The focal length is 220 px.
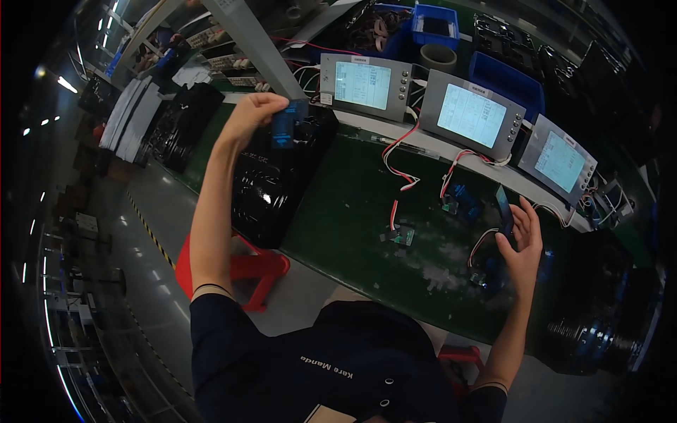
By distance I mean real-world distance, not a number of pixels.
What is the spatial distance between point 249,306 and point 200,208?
0.93 meters

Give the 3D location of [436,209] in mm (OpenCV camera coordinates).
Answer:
(168, -4, 368)

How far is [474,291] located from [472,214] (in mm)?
141

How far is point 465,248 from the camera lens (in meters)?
0.34

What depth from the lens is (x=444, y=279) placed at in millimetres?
342

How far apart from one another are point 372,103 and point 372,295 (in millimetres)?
366

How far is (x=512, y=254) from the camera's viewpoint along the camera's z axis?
0.23 m

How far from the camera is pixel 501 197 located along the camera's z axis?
26.3cm

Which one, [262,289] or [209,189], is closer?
[209,189]

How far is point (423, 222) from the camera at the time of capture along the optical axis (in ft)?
1.21

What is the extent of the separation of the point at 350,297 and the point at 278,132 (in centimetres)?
44.6

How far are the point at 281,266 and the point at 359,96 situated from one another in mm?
1032

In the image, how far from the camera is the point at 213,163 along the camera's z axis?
27.6 centimetres

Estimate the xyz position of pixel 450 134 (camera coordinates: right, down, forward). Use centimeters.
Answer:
(20.2, -14.8, 35.9)

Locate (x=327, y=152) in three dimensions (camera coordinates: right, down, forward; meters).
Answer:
(-0.036, -0.124, 0.438)

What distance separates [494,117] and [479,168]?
0.11 metres

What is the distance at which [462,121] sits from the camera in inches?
12.91

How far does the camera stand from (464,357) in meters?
0.69

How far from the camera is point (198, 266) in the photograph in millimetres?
274
